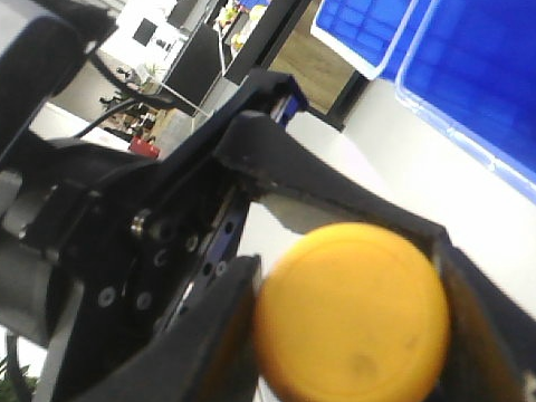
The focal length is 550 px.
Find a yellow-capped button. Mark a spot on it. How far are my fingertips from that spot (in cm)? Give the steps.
Where the fingertips would meet: at (351, 292), depth ≈ 11.7 cm
Yellow-capped button: at (352, 315), depth ≈ 10.2 cm
Ahead = object depth − fingertip depth = 10.2 − 11.7 = -1.5 cm
Right of the fingertips ≈ 0.0 cm
Down from the fingertips ≈ 0.0 cm
Total distance = √(ahead² + right² + down²) = √((-1.5)² + 0.0² + 0.0²) = 1.5 cm
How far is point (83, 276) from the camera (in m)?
0.158
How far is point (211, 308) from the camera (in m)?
0.090
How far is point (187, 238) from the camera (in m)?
0.184
